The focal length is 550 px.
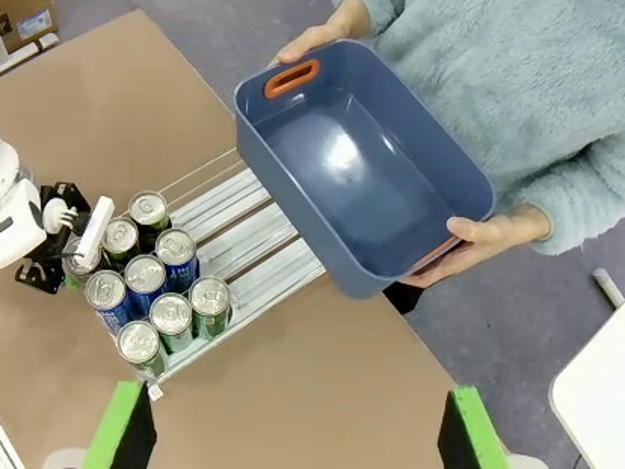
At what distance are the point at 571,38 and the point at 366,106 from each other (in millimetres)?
294

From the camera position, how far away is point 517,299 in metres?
1.903

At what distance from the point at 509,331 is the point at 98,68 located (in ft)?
5.182

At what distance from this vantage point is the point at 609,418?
82.6cm

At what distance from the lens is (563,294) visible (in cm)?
194.4

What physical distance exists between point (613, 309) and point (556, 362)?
38.0cm

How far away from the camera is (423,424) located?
2.519 feet

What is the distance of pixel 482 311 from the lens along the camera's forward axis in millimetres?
1862

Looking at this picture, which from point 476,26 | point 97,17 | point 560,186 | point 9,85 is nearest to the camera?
point 476,26

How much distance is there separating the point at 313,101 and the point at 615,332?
0.695 meters

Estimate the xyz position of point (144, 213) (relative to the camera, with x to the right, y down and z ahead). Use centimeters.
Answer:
(-22.3, -2.9, 69.8)

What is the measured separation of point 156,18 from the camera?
2127mm

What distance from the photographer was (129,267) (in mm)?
653

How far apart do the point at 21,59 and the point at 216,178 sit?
1.571 meters

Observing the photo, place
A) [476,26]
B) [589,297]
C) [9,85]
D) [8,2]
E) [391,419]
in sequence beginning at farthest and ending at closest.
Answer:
[589,297]
[8,2]
[9,85]
[391,419]
[476,26]

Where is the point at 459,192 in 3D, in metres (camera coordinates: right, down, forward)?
(0.185, -0.053, 0.666)

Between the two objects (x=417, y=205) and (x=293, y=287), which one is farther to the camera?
(x=293, y=287)

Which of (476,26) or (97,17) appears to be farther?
(97,17)

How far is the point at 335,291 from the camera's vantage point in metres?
0.831

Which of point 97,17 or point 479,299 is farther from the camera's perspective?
point 97,17

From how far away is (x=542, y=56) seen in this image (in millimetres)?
561

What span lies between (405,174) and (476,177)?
0.106m

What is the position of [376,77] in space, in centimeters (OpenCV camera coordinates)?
(8.4, -20.3, 68.2)
